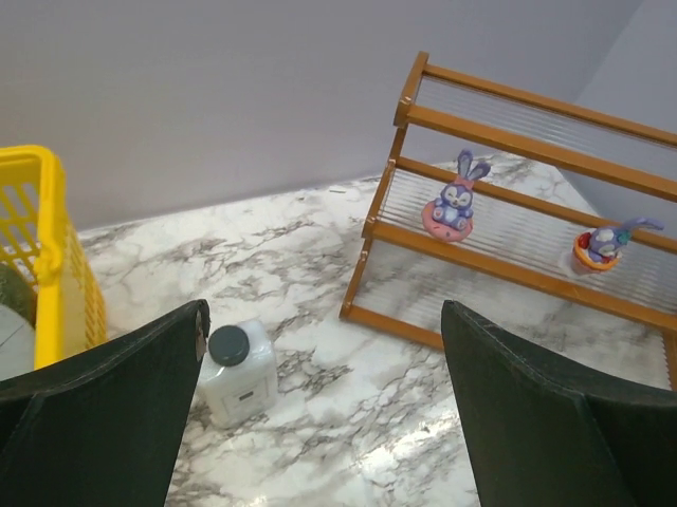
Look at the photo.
1. what depth is the point at (22, 369) at
approx. 291 mm
2. The point at (446, 317) to the point at (509, 305), how far?
approx. 542 mm
3. What is the distance between the camera and the point at (446, 317)?
approx. 143 mm
4. Depth of the point at (652, 349) from the viewer?
approx. 618 mm
